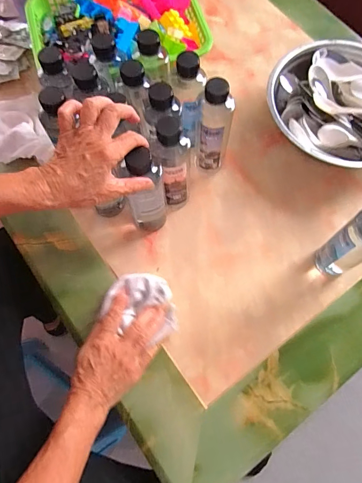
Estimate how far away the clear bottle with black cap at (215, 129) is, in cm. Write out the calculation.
Edges: (222, 78), (207, 171)
Actual size ≈ 14.3 cm
Apparent size = √((222 − 207)² + (171 − 78)²) = 94 px
Focal length ≈ 350 px
Depth = focal length × actual size ÷ apparent size = 350 × 14.3 ÷ 94 = 53.2 cm
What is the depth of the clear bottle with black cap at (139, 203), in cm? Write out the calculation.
Edges: (131, 150), (159, 229)
Actual size ≈ 11.6 cm
Apparent size = √((159 − 131)² + (229 − 150)²) = 84 px
Depth = focal length × actual size ÷ apparent size = 350 × 11.6 ÷ 84 = 48.3 cm
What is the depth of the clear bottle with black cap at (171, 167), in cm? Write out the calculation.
Edges: (172, 116), (169, 206)
Actual size ≈ 12.9 cm
Apparent size = √((172 − 169)² + (206 − 116)²) = 90 px
Depth = focal length × actual size ÷ apparent size = 350 × 12.9 ÷ 90 = 50.2 cm
